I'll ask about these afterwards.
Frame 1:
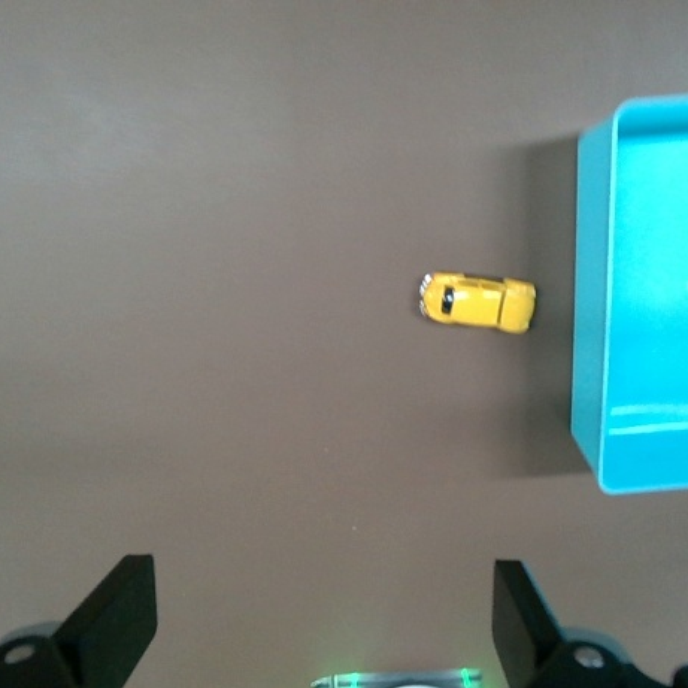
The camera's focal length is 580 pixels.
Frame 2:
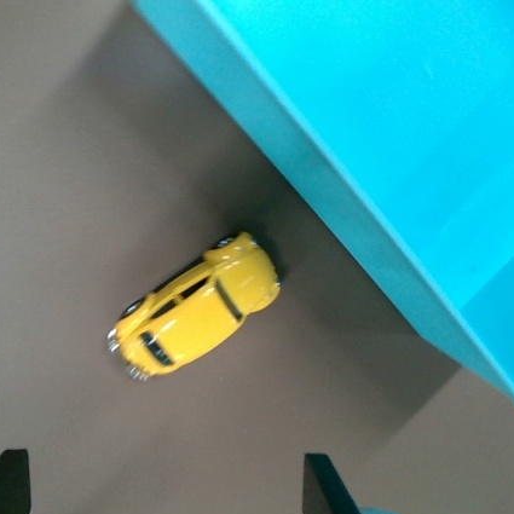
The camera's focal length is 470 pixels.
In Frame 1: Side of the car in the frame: right.
